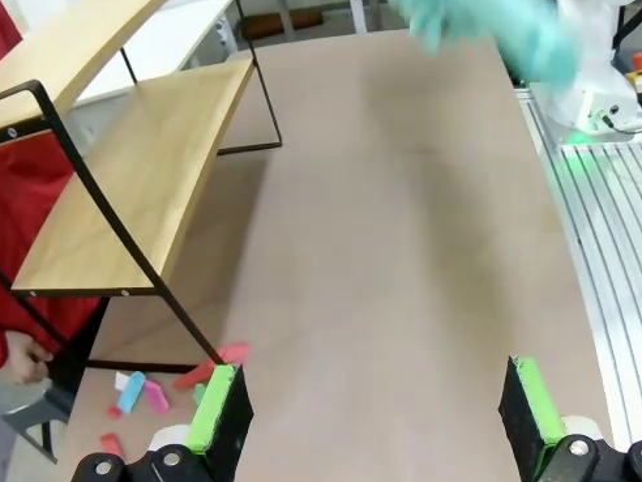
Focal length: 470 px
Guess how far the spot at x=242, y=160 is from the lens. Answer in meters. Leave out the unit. 0.759
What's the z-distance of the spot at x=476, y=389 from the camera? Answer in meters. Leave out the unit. 0.429
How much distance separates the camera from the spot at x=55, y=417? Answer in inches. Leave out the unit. 43.6
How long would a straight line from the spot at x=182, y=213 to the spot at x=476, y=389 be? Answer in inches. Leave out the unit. 13.1
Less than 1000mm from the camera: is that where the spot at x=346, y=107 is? Yes
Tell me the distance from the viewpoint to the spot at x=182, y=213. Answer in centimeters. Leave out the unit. 44.3
